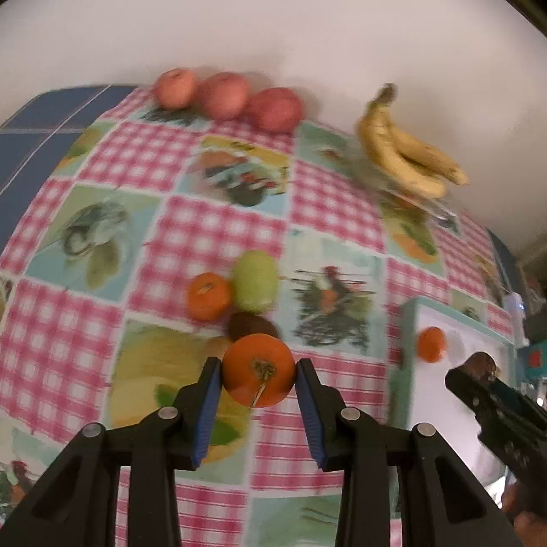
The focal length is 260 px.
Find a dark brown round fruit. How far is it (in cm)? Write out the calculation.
Location: (242, 323)
Edge pixels: (227, 327), (273, 324)
Size in pixels = sqrt((273 - 227)**2 + (327 - 324)**2) = 46 px
True size ~ 3.4 cm
Depth = focal length * true size / size in pixels = 260 * 3.4 / 46 = 19.2 cm
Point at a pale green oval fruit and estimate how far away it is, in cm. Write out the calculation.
Location: (254, 270)
Edge pixels: (255, 250), (255, 312)
Size in pixels = 312 - 250 = 62 px
True size ~ 4.7 cm
Depth = focal length * true size / size in pixels = 260 * 4.7 / 62 = 19.7 cm
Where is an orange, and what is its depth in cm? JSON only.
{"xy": [432, 342], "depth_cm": 21.5}
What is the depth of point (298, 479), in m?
0.17
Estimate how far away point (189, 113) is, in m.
0.30
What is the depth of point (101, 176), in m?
0.22
